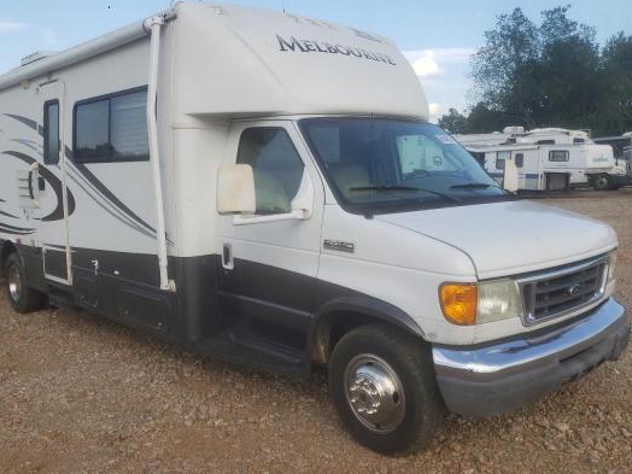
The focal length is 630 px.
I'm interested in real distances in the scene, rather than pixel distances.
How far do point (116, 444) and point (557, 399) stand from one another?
3.23m

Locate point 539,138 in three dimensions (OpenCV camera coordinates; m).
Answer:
(9.97, -4.42, 28.68)

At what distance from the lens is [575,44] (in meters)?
49.9

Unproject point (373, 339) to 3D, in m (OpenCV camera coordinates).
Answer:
(0.36, 0.64, 4.01)

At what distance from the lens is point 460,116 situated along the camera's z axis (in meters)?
64.3

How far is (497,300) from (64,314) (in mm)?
5981

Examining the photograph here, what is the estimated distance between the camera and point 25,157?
721cm

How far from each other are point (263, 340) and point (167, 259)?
1.03 metres

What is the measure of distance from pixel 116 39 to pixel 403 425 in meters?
3.88

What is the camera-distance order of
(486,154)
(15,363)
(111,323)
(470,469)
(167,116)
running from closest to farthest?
1. (470,469)
2. (167,116)
3. (15,363)
4. (111,323)
5. (486,154)

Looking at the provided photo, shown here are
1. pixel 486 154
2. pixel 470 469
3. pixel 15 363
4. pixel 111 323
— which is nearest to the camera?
pixel 470 469

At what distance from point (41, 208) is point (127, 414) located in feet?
10.5

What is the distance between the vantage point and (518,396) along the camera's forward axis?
3706 mm

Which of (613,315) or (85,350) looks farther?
(85,350)

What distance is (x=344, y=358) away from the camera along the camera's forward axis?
421 centimetres

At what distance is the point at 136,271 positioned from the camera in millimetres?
5544

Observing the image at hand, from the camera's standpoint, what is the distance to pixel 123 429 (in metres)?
4.54

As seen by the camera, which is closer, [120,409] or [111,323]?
[120,409]

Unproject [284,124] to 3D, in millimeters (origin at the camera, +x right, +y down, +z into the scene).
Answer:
(-233, -815, 4593)

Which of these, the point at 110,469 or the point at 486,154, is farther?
the point at 486,154

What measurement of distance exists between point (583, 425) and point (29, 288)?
20.4 feet

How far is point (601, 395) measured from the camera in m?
4.93

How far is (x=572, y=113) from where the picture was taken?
50686mm
